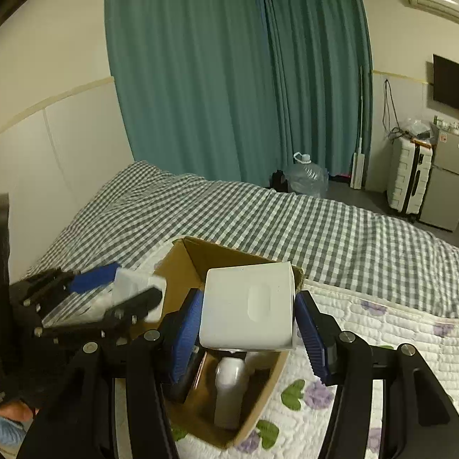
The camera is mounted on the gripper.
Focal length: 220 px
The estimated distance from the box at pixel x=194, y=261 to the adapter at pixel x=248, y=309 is 252 millimeters.
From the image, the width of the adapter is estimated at 45 millimeters.
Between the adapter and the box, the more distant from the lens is the box.
